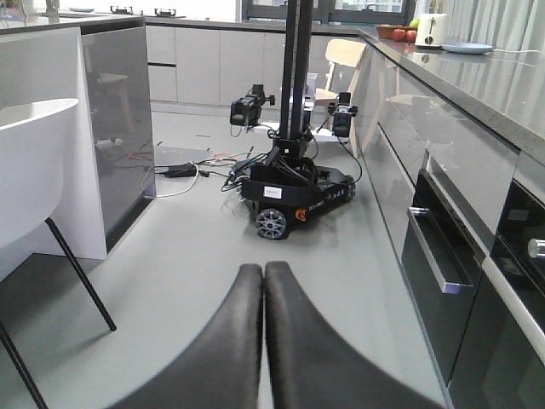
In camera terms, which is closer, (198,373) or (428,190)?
(198,373)

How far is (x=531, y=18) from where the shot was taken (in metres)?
1.997

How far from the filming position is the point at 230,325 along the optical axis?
83mm

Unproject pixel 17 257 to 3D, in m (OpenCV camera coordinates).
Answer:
(-0.973, 0.286, 1.685)

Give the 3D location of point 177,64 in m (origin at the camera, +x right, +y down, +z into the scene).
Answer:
(-0.792, -1.131, 3.931)

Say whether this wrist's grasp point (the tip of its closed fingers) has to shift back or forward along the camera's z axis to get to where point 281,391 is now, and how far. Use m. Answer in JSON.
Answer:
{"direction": "back", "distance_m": 0.048}

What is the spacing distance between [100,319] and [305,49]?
4.658 feet

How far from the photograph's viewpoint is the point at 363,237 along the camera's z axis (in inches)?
79.42

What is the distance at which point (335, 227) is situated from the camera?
6.860 feet

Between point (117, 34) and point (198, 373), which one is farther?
point (117, 34)

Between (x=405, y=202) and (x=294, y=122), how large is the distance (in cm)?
72.0

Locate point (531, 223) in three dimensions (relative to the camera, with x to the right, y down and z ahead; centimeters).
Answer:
(46.4, 6.6, 73.2)

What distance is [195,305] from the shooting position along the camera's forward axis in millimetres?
1525

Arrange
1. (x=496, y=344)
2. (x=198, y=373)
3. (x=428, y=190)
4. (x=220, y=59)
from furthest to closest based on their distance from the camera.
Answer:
(x=220, y=59)
(x=428, y=190)
(x=496, y=344)
(x=198, y=373)

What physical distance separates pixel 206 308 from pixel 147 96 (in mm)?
1108

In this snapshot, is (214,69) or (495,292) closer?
(495,292)

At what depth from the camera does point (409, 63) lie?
1.611 metres

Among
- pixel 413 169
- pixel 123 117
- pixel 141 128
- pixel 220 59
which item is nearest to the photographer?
pixel 413 169

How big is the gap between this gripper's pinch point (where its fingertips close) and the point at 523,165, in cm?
79.3

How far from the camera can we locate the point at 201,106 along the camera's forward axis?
4.080 m

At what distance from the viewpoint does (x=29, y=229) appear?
1047 millimetres

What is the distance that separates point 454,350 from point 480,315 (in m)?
0.201

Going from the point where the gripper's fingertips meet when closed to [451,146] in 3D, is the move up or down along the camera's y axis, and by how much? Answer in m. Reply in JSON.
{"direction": "up", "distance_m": 0.133}

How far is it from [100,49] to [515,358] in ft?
5.160

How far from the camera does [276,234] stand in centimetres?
195.7

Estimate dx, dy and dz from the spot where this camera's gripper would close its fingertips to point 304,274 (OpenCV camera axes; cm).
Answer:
(17.0, 33.4, 159.8)

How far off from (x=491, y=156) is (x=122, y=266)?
140.3cm
